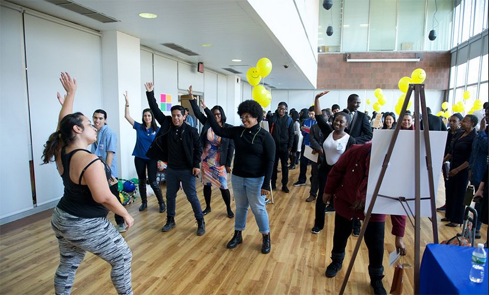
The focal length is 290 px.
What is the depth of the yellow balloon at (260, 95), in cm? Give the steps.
Opposite edges: (259, 85), (259, 103)
Actual span ~ 33.7 cm
Span in pixels = 103 - 85 = 18 px
Depth = focal length * actual span / span in pixels = 290 * 33.7 / 18 = 542.9 cm
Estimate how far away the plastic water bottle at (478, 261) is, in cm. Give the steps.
Opposite edges: (481, 243), (475, 283)
Actual span ~ 17.8 cm
Span in pixels = sqrt((481 - 475)**2 + (283 - 243)**2) = 40 px
Depth = focal length * actual span / span in pixels = 290 * 17.8 / 40 = 129.1 cm
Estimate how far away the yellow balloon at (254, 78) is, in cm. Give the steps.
Opposite edges: (249, 68), (257, 85)
Actual span ~ 33.6 cm
Span in pixels = sqrt((257 - 249)**2 + (85 - 68)**2) = 19 px
Depth = focal length * actual span / span in pixels = 290 * 33.6 / 19 = 512.8 cm
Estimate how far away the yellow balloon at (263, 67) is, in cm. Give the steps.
Opposite edges: (264, 57), (264, 77)
Actual span ~ 34.6 cm
Span in pixels = 77 - 57 = 20 px
Depth = focal length * actual span / span in pixels = 290 * 34.6 / 20 = 501.7 cm
